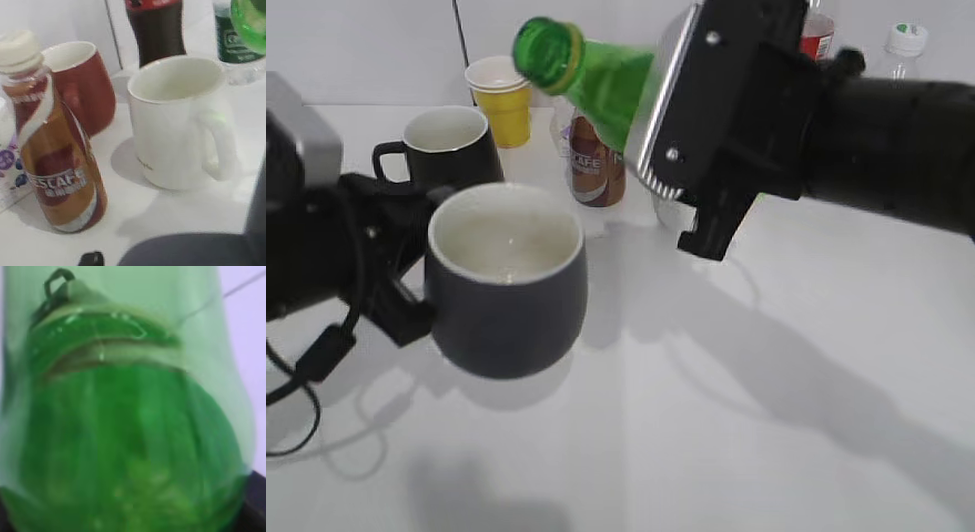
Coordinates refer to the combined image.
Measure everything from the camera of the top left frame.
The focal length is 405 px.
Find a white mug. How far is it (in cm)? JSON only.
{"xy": [180, 122], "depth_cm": 31.6}
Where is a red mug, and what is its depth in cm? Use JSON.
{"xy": [82, 81], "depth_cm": 43.1}
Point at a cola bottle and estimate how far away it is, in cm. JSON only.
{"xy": [155, 23], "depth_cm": 42.7}
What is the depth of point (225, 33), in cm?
46.0
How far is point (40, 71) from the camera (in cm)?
28.1
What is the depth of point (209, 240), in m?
0.085
